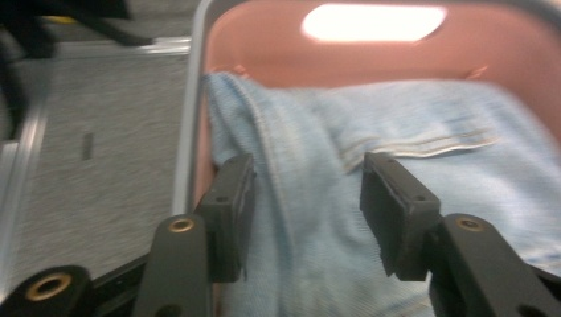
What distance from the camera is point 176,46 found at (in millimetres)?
1094

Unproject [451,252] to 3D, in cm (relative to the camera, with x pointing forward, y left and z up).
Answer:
(6.1, -3.7, -2.0)

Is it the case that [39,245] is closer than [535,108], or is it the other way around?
[535,108]

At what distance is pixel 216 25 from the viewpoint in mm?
137

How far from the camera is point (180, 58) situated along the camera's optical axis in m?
1.08

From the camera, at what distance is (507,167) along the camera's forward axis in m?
0.14

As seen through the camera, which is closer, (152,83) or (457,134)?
(457,134)

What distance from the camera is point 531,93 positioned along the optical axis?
0.541ft

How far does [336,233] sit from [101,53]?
126.5 cm

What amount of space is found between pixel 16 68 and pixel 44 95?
0.16 metres

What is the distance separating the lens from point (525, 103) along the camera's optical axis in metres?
0.17

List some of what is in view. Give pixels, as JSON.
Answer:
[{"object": "pale blue denim", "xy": [326, 204]}]

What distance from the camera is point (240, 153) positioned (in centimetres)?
10.0

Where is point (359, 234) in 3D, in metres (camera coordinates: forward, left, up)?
(0.103, -0.028, -0.027)

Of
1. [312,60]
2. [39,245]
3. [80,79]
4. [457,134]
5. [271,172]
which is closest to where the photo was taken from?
[271,172]

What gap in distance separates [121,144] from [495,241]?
1027 millimetres

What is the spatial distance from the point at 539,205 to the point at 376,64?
11.9 centimetres

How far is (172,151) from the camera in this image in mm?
919
